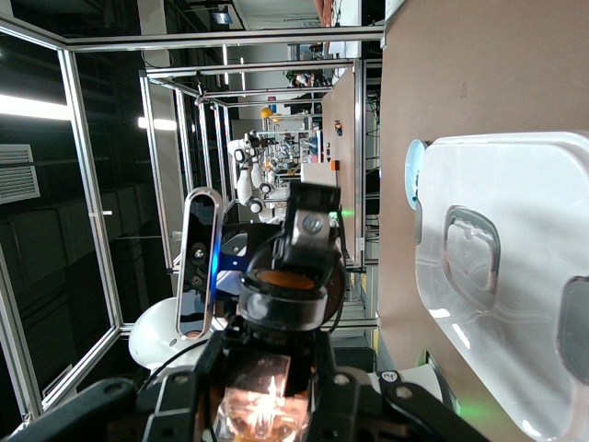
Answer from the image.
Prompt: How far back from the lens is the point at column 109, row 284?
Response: 150.7 cm.

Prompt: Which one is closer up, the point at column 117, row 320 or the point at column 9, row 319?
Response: The point at column 9, row 319.

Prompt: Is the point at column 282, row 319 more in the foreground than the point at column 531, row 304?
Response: Yes.

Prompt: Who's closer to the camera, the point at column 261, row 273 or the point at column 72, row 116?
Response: The point at column 261, row 273.

